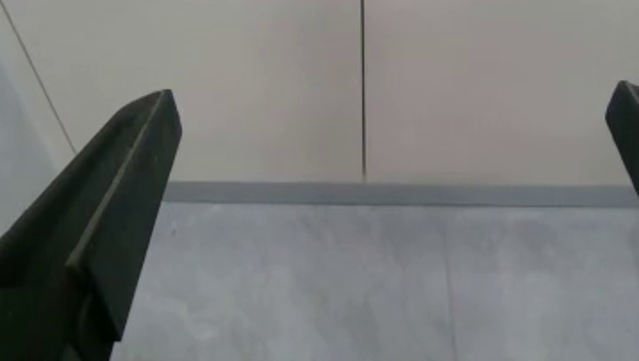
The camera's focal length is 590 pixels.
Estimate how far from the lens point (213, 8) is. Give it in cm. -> Maybe 60.5 cm.
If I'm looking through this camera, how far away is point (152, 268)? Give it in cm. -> The depth is 89.1 cm.
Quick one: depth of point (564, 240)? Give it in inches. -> It's about 34.0 in away.
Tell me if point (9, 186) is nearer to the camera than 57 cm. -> No.
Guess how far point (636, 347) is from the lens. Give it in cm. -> Roughly 75.7 cm.
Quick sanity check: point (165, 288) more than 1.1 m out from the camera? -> No.
